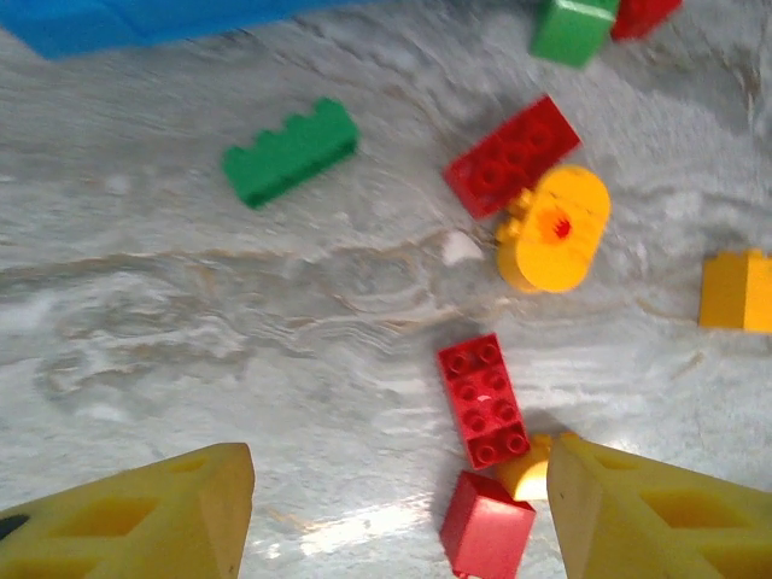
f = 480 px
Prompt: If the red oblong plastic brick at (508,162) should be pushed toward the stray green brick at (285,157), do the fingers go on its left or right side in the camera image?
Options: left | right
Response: right

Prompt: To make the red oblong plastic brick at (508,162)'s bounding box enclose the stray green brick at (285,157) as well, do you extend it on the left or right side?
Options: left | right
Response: left

